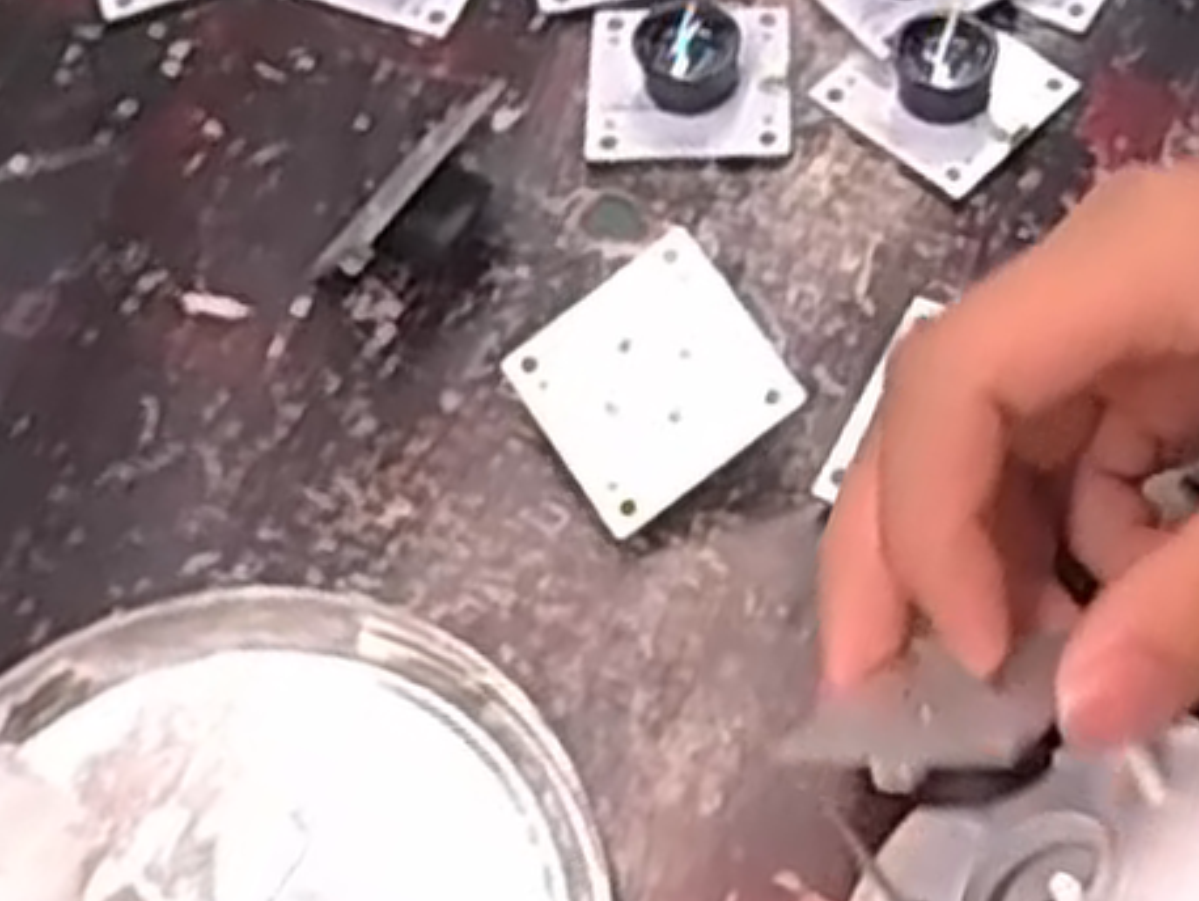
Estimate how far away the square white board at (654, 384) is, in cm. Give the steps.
Opposite edges: (556, 456), (747, 309)
Physical span ≈ 4.6 cm
Span in the image = √((747 − 556)² + (456 − 309)²) = 241 px
Focal length ≈ 2000 px
Distance = focal length × physical span ÷ span in the image = 2000 × 4.6 ÷ 241 = 38.2 cm
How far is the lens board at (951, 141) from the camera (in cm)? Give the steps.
Opposite edges: (846, 56), (999, 168)
Physical span ≈ 4.1 cm
Span in the image = √((999 − 846)² + (168 − 56)²) = 190 px
Distance = focal length × physical span ÷ span in the image = 2000 × 4.1 ÷ 190 = 43.2 cm
